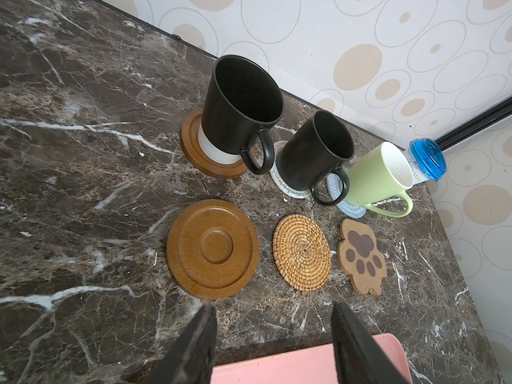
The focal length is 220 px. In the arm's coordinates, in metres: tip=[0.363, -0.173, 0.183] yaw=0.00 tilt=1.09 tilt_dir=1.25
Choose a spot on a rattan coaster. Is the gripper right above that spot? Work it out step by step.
Rattan coaster: at (299, 242)
Spot straight below the gripper: (179, 328)
Gap right in the picture ≈ 0.150 m
Gap up in the picture ≈ 0.105 m
Picture right, in the arm's axes = (cos(yaw), sin(yaw)) = (cos(0.00), sin(0.00)) = (1.000, 0.000)
Picture up, in the arm's axes = (-sin(yaw), cos(yaw)) = (0.000, 1.000)
Move = gap right × picture right + gap up × picture up = 0.150 × (1.000, 0.000) + 0.105 × (0.000, 1.000) = (0.150, 0.105) m
New position = tip + move = (0.363, -0.173) + (0.150, 0.105) = (0.513, -0.068) m
Distance to move = √(0.150² + 0.105²) = 0.183 m
Lined up (within 0.02 m)? 0.183 ≥ 0.02, so no
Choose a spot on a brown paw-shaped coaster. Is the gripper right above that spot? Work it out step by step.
Brown paw-shaped coaster: at (361, 259)
Spot straight below the gripper: (179, 328)
Gap right in the picture ≈ 0.280 m
Gap up in the picture ≈ 0.098 m
Picture right, in the arm's axes = (cos(yaw), sin(yaw)) = (cos(0.00), sin(0.00)) = (1.000, 0.000)
Picture up, in the arm's axes = (-sin(yaw), cos(yaw)) = (0.000, 1.000)
Move = gap right × picture right + gap up × picture up = 0.280 × (1.000, 0.000) + 0.098 × (0.000, 1.000) = (0.280, 0.098) m
New position = tip + move = (0.363, -0.173) + (0.280, 0.098) = (0.643, -0.075) m
Distance to move = √(0.280² + 0.098²) = 0.297 m
Lined up (within 0.02 m)? 0.297 ≥ 0.02, so no
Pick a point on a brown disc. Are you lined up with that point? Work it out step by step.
Brown disc: at (213, 239)
Spot straight below the gripper: (179, 328)
Gap right in the picture ≈ 0.020 m
Gap up in the picture ≈ 0.086 m
Picture right, in the arm's axes = (cos(yaw), sin(yaw)) = (cos(0.00), sin(0.00)) = (1.000, 0.000)
Picture up, in the arm's axes = (-sin(yaw), cos(yaw)) = (0.000, 1.000)
Move = gap right × picture right + gap up × picture up = 0.020 × (1.000, 0.000) + 0.086 × (0.000, 1.000) = (0.020, 0.086) m
New position = tip + move = (0.363, -0.173) + (0.020, 0.086) = (0.383, -0.087) m
Distance to move = √(0.020² + 0.086²) = 0.088 m
Lined up (within 0.02 m)? 0.088 ≥ 0.02, so no
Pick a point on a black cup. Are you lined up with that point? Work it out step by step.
Black cup: at (315, 154)
Spot straight below the gripper: (179, 328)
Gap right in the picture ≈ 0.120 m
Gap up in the picture ≈ 0.193 m
Picture right, in the arm's axes = (cos(yaw), sin(yaw)) = (cos(0.00), sin(0.00)) = (1.000, 0.000)
Picture up, in the arm's axes = (-sin(yaw), cos(yaw)) = (0.000, 1.000)
Move = gap right × picture right + gap up × picture up = 0.120 × (1.000, 0.000) + 0.193 × (0.000, 1.000) = (0.120, 0.193) m
New position = tip + move = (0.363, -0.173) + (0.120, 0.193) = (0.483, 0.020) m
Distance to move = √(0.120² + 0.193²) = 0.227 m
Lined up (within 0.02 m)? 0.227 ≥ 0.02, so no
